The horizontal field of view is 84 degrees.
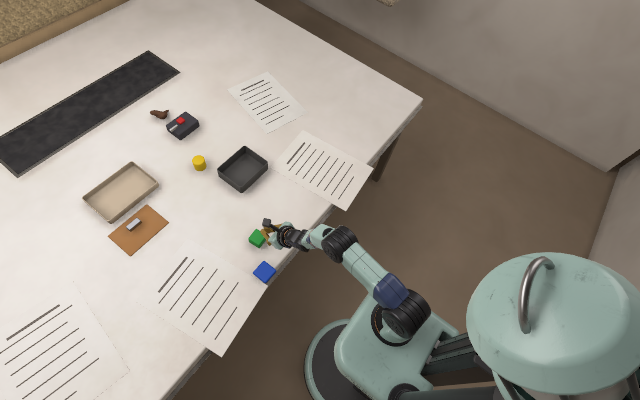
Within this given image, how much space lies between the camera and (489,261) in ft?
7.142

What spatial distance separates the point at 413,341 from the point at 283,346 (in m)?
1.092

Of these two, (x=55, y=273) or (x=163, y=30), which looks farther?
(x=163, y=30)

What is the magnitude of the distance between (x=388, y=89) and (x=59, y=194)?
1.474 meters

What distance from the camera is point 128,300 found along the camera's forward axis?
3.767 feet

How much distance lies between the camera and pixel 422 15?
8.795ft

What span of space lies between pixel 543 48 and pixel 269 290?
2.334 m

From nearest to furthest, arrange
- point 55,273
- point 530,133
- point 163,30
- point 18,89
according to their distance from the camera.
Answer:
1. point 55,273
2. point 18,89
3. point 163,30
4. point 530,133

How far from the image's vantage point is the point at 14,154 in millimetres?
1355

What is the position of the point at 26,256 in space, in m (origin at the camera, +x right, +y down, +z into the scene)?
(-0.978, 0.188, 1.182)

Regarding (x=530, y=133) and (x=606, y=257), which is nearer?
(x=606, y=257)

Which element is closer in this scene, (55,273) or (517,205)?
(55,273)

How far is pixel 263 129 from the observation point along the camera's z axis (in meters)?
1.551

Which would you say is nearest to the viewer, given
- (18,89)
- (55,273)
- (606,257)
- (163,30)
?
(55,273)

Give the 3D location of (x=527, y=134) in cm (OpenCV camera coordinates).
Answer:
(160.8, -50.7, 274.8)

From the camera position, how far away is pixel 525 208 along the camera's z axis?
2401 millimetres

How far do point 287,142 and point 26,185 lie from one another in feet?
3.238

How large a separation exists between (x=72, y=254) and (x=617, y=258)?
2625 millimetres

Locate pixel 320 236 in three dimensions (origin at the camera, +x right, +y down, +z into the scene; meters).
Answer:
(0.001, 0.091, 0.887)

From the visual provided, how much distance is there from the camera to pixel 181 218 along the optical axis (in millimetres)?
1308

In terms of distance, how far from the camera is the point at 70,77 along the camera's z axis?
1.583 m

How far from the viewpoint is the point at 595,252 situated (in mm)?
2228

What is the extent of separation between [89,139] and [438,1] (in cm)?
240.5
